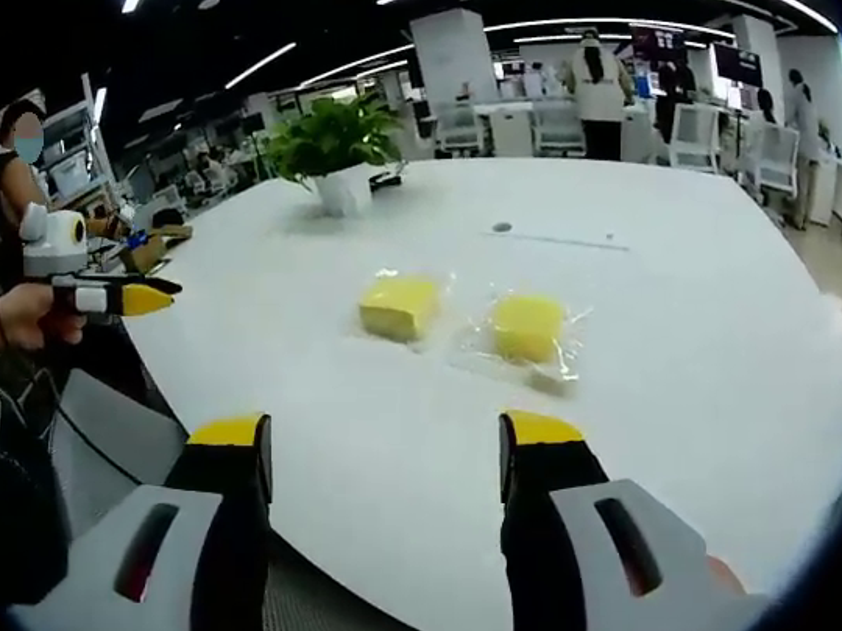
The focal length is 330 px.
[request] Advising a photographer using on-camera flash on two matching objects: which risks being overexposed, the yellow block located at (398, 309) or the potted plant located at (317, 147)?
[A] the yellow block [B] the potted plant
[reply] A
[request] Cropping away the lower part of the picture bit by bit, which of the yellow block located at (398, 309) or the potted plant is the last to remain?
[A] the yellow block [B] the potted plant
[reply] B
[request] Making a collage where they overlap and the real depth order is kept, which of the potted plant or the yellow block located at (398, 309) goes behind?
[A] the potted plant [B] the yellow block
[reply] A
